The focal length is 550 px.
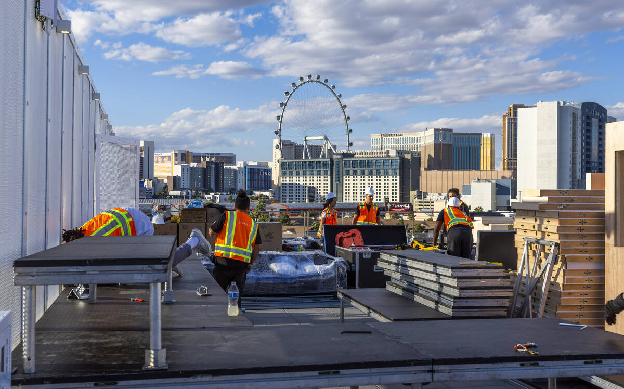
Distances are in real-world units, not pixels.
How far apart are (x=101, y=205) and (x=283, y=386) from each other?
9138mm

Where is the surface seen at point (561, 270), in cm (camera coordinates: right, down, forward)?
(299, 91, 655)

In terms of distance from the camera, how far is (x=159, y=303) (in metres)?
2.83

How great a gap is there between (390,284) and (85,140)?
5992mm

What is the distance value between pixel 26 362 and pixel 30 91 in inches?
122

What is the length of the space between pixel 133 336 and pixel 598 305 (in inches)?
228

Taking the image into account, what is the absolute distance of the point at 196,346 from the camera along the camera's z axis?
3.15 meters

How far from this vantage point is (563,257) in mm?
6520

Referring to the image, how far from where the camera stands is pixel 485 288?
479 centimetres

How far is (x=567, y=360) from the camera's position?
308 cm

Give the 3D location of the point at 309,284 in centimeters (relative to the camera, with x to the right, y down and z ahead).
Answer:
(-4, 173, 1046)

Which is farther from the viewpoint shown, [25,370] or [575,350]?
[575,350]

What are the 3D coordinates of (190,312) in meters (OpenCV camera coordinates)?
(-1.01, 0.98, 4.54)

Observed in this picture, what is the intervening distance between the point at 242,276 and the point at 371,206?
624 cm

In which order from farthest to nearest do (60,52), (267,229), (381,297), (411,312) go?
(267,229), (60,52), (381,297), (411,312)

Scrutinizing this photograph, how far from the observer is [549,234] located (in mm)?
6727

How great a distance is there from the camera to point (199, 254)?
10.6 metres

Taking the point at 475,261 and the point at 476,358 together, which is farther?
the point at 475,261

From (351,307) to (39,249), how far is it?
19.1 ft

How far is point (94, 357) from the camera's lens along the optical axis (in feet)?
9.68

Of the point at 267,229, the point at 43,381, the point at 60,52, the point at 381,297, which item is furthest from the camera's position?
the point at 267,229

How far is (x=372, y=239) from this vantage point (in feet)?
38.9
